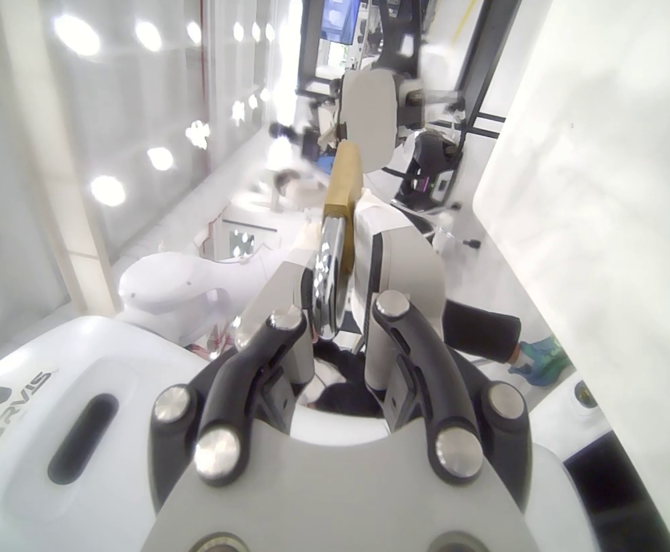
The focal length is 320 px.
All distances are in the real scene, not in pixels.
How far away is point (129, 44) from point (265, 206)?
2714mm

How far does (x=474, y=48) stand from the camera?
1.085 meters

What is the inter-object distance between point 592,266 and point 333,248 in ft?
0.966

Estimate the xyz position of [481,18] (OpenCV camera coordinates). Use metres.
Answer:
(0.546, -0.955, 1.042)

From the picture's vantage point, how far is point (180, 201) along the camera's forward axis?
5093 millimetres

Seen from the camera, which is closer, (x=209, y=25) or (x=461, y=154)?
(x=461, y=154)

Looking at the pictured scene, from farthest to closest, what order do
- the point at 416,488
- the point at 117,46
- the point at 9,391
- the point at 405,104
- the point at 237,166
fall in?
the point at 237,166 > the point at 117,46 > the point at 9,391 > the point at 405,104 > the point at 416,488

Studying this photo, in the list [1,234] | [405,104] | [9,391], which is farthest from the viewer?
[1,234]

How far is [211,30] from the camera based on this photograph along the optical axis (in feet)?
14.281

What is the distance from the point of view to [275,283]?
10.5cm

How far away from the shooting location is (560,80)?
34.3 cm

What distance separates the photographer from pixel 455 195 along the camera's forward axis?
2081mm

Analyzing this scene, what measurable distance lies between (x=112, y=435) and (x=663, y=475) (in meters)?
0.397

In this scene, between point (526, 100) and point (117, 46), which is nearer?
point (526, 100)

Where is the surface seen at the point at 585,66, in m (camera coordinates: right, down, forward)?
(0.274, -0.227, 0.302)

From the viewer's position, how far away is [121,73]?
145.34 inches

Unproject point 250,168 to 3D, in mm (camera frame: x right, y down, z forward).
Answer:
(-1469, -1847, 5463)

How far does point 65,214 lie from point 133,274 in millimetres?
4348

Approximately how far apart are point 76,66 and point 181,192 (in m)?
2.120

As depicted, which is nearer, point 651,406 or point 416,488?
point 416,488

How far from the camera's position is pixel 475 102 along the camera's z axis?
3.499 ft

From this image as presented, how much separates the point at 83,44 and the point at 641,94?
4931mm

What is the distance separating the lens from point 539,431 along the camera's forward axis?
67.7 centimetres
